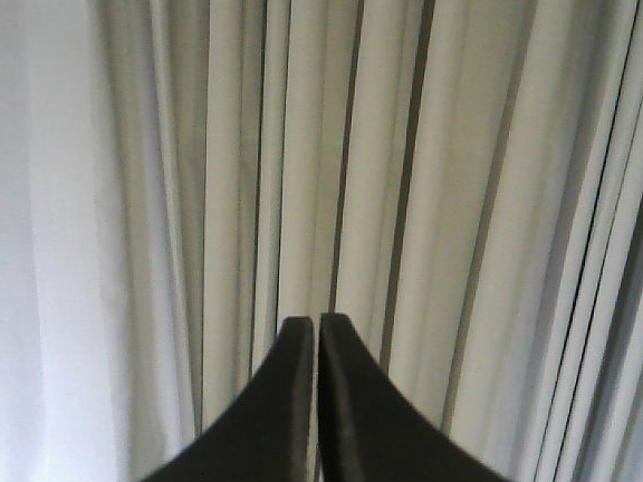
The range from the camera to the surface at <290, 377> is 0.090 m.
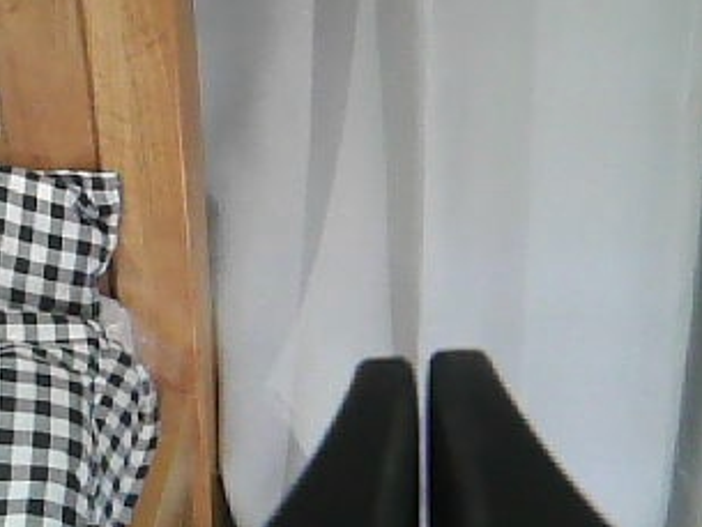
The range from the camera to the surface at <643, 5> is 0.832 m.
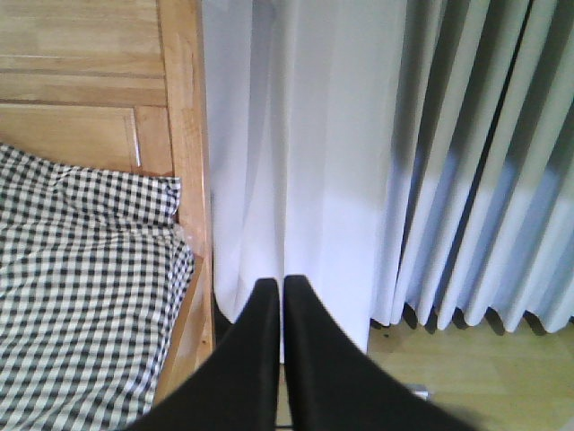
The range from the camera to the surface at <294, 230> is 1.007 m.
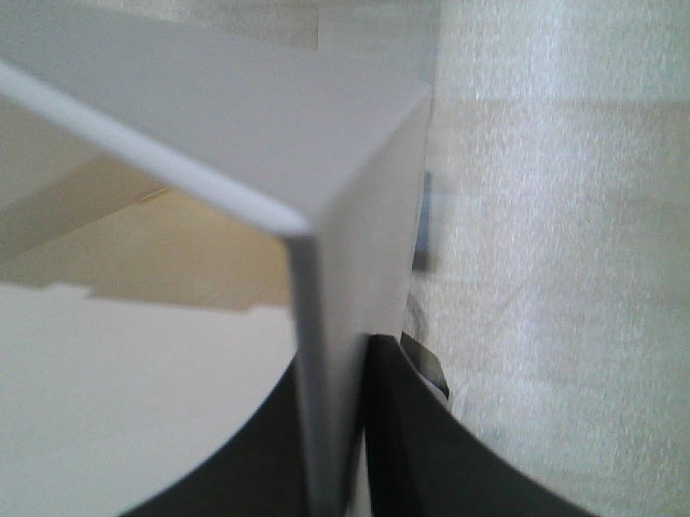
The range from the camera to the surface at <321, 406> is 0.088 m.
